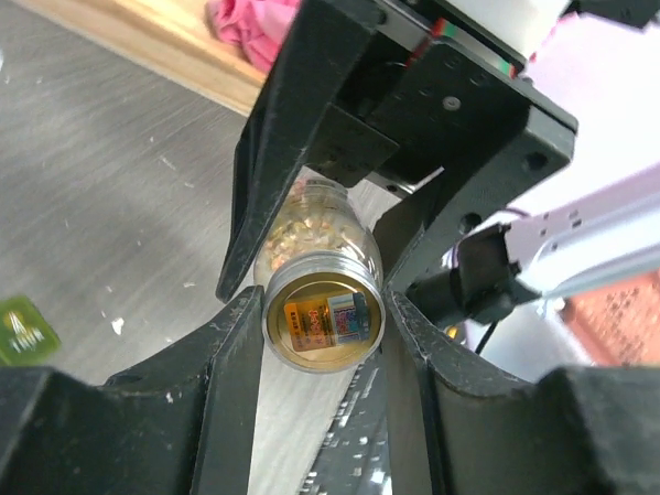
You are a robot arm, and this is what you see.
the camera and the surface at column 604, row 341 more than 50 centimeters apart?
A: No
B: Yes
B: Yes
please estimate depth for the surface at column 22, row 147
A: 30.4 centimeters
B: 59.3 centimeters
A: 30.4 centimeters
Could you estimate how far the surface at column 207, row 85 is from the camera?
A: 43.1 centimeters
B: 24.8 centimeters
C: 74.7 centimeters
A: 43.1 centimeters
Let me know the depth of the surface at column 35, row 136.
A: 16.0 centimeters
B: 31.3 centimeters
B: 31.3 centimeters
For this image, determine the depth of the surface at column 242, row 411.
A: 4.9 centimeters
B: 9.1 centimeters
B: 9.1 centimeters
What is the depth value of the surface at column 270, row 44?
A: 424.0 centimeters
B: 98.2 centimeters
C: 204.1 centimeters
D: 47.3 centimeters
D: 47.3 centimeters
